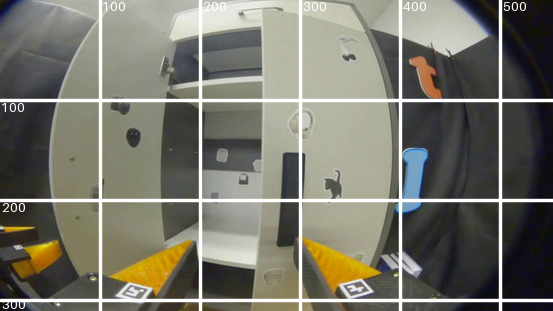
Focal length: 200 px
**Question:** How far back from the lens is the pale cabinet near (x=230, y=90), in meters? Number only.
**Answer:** 0.426

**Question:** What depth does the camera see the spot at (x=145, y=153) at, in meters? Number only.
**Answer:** 0.316

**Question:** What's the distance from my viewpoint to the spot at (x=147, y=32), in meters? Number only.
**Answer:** 0.254

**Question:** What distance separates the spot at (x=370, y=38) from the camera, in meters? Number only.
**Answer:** 0.347

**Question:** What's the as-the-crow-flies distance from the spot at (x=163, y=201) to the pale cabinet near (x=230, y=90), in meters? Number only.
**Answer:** 0.345

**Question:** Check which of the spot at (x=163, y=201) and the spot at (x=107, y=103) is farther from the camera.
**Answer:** spot at (x=163, y=201)

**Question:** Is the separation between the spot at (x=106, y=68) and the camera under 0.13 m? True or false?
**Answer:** False.

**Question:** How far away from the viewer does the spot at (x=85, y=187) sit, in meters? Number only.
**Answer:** 0.167

